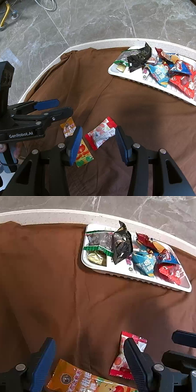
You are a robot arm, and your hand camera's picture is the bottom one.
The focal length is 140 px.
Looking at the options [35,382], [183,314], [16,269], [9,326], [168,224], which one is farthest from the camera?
[168,224]

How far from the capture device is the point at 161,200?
30.2 centimetres

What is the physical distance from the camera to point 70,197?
299mm

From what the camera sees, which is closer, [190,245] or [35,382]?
[35,382]

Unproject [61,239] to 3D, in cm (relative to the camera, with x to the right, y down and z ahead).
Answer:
(-9.0, -14.2, 31.9)

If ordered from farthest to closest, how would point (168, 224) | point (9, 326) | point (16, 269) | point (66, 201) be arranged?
point (168, 224) > point (66, 201) > point (16, 269) > point (9, 326)

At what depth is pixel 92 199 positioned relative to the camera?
1.015ft

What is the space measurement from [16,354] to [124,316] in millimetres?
182

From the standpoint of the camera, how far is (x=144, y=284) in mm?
285

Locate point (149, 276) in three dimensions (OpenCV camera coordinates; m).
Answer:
(0.121, -0.042, 0.298)

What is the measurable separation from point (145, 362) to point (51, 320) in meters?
0.154

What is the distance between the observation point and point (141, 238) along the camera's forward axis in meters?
0.301

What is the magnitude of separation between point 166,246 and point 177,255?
0.079m

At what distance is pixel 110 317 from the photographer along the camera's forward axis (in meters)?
0.220

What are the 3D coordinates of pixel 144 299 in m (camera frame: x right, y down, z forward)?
(0.094, 0.010, 0.261)

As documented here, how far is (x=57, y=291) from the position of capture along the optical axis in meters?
0.226

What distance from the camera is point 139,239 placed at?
1.012ft

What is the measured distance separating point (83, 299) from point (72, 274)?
0.057m

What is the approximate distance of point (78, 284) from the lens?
0.244m

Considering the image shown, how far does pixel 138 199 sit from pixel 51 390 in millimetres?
467

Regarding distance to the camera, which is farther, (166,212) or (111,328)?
(166,212)

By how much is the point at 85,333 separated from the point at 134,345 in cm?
10.6

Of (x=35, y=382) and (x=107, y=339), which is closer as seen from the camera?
(x=35, y=382)
